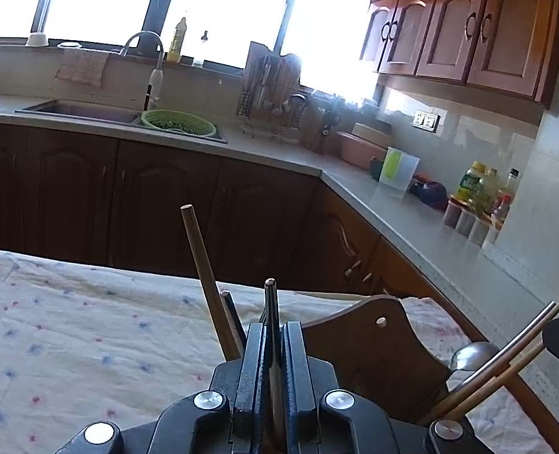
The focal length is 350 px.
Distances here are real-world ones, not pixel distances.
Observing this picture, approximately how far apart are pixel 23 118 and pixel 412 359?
1273 mm

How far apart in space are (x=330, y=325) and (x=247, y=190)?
1.072 m

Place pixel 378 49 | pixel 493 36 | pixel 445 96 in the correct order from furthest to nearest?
1. pixel 378 49
2. pixel 445 96
3. pixel 493 36

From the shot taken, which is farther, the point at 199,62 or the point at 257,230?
the point at 199,62

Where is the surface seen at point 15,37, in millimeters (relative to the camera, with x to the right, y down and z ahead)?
(-1394, -1042, 1296)

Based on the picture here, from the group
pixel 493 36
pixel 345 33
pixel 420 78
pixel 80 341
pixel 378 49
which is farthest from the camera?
pixel 345 33

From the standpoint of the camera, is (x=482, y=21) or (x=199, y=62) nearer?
(x=482, y=21)

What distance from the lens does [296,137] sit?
1642 mm

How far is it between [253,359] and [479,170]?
1.310 meters

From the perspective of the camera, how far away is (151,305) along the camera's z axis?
0.403 metres

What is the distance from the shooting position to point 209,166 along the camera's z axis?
3.871ft

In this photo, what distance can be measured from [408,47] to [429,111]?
37.8cm

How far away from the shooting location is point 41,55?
1.282m

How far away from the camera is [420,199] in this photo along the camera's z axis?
134.9 centimetres

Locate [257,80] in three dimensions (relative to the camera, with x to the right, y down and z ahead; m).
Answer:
(-0.093, -0.630, 1.435)

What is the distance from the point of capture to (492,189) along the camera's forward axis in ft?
3.562

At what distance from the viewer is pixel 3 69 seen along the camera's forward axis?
1.236 m

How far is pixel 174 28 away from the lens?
1.424m

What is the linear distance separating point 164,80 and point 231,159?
2.124ft

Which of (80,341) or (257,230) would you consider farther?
(257,230)

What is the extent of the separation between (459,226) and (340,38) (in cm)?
132.0

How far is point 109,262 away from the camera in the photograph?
1227 mm

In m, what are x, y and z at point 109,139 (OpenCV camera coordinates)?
(-0.556, -0.294, 1.049)
